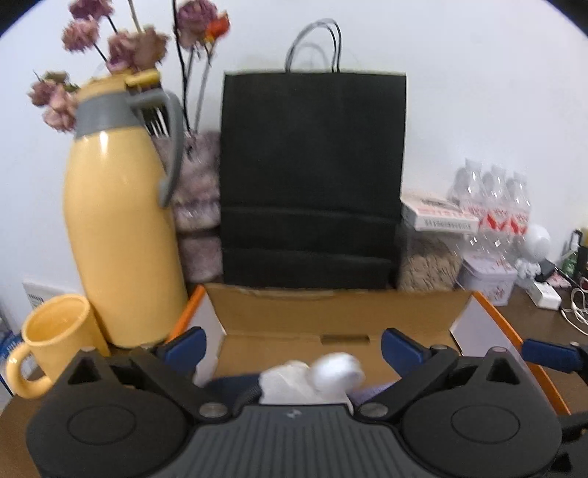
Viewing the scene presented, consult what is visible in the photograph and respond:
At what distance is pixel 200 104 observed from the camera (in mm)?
400

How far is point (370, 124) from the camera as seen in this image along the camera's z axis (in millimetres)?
307

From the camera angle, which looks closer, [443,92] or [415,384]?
[415,384]

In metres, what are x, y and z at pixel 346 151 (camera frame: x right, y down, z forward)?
(0.067, -0.149, 0.330)

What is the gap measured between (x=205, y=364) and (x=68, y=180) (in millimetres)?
249

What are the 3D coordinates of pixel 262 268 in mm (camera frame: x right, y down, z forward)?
(-49, 5, 409)

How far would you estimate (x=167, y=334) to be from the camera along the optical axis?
306 mm

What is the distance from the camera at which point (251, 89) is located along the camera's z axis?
1.019 feet

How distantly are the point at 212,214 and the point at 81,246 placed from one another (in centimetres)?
20.1

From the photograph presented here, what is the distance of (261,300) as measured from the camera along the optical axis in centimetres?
29.4

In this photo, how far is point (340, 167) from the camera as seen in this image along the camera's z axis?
340 millimetres

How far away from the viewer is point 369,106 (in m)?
0.30

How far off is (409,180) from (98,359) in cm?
49.0

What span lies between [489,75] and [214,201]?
1.825 feet

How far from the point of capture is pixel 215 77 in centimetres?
38.1

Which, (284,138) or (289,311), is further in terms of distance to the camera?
(284,138)

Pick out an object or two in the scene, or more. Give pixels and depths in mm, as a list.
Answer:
- yellow jug (121, 228): 236 mm
- open cardboard box (331, 305): 294 mm
- black paper bag (312, 177): 351 mm

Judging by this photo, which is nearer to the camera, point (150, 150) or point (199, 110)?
point (150, 150)
